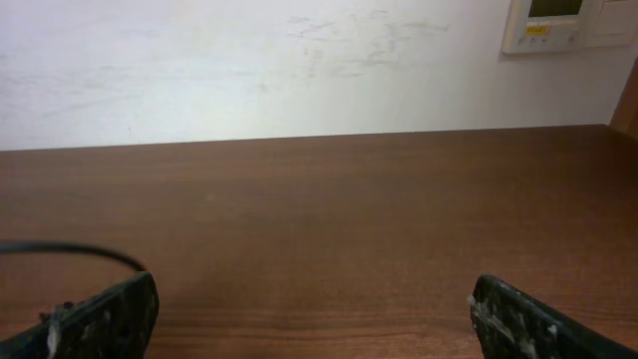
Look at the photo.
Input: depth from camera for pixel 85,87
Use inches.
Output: 22.6 inches
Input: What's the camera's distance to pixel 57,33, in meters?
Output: 0.530 meters
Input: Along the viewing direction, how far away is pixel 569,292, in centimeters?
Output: 29.1 centimeters
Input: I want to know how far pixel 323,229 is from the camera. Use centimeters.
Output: 38.4 centimeters
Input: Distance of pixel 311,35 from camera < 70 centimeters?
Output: Yes
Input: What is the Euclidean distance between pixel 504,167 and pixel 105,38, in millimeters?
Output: 678 millimeters
